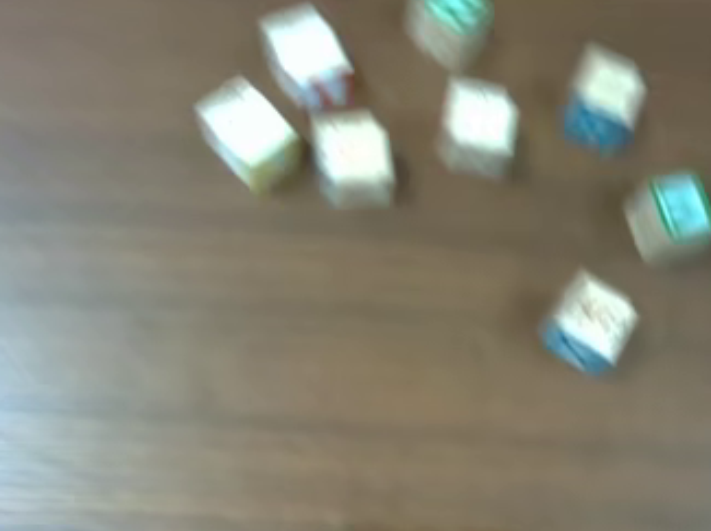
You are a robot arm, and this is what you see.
In reality, the blue-marked cube at (587, 328) is 4 cm wide.
Going straight from the blue-marked cube at (587, 328) to the pale wooden letter cube at (246, 130) covers 19 cm.
